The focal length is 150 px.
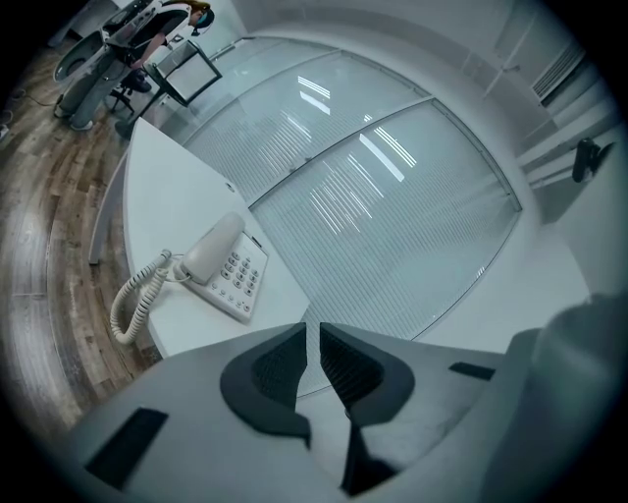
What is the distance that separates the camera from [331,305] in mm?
718

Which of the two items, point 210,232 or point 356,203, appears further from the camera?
point 356,203

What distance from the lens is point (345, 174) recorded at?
2.447 feet

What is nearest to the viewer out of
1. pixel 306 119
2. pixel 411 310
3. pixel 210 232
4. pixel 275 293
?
pixel 210 232

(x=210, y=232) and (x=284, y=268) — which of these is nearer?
(x=210, y=232)

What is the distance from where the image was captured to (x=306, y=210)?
0.77 meters

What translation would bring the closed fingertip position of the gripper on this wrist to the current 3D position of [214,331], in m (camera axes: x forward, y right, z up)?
(0.092, -0.176, -0.083)

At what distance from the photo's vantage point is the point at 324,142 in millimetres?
749

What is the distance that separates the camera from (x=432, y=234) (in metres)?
0.67

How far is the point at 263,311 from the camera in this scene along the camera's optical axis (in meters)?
0.36

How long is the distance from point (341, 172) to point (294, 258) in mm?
535

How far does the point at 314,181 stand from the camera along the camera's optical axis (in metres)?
0.77

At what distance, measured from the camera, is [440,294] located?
64.0 cm

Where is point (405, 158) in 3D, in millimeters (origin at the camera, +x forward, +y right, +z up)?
(699, 527, 534)

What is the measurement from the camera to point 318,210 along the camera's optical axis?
2.489 ft

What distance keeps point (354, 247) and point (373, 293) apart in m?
0.25

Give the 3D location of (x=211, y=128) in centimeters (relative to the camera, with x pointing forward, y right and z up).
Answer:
(91.6, -90.7, 107.4)

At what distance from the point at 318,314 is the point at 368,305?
258mm

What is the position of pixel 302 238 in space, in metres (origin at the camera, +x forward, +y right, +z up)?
(0.762, -0.063, 0.064)

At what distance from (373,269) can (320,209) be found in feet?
1.34

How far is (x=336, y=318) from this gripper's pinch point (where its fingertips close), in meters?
0.67

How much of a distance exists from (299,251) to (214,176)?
57.1 centimetres

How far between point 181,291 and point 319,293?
0.61 metres

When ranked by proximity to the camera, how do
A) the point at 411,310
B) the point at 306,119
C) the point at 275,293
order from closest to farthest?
the point at 275,293, the point at 411,310, the point at 306,119

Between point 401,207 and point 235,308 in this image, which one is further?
point 401,207

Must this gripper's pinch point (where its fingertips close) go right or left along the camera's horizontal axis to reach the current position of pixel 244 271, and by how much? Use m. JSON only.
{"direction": "left", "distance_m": 0.162}

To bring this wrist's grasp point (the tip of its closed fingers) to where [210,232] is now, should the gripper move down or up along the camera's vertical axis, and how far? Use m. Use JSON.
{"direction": "up", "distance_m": 0.087}
